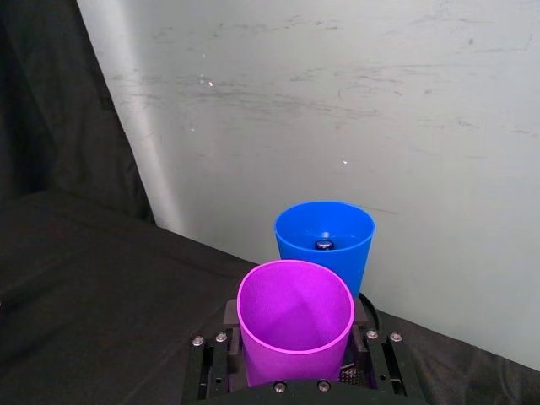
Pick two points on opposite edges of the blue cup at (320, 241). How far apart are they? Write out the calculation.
Real size ≈ 6.1 cm
Edge pixels: (275, 231), (367, 253)
Size in the image = √((367 - 275)² + (253 - 231)²) = 95 px
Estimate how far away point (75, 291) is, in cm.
44.3
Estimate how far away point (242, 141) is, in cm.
78.0
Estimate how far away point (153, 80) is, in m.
0.85
